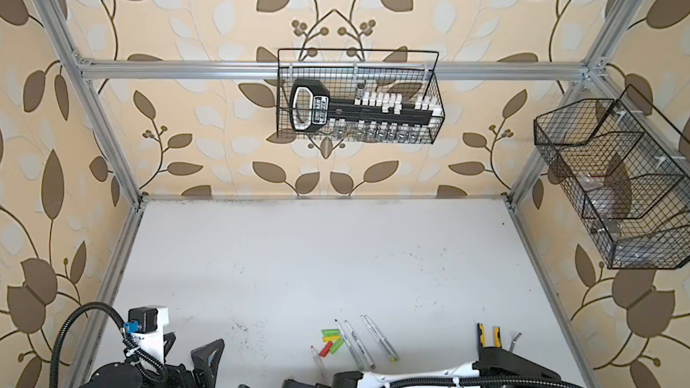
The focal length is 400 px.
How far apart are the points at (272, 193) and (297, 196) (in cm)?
8.3
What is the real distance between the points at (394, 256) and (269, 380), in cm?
47.2
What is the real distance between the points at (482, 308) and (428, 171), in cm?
43.2
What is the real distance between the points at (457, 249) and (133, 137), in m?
0.965
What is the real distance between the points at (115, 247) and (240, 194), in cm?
41.0
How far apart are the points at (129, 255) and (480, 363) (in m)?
0.966
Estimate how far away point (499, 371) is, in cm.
50.1
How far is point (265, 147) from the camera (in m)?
1.137
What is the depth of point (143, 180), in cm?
125.8
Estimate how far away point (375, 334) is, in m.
0.939
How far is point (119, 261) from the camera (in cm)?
114.2
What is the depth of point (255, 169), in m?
1.204
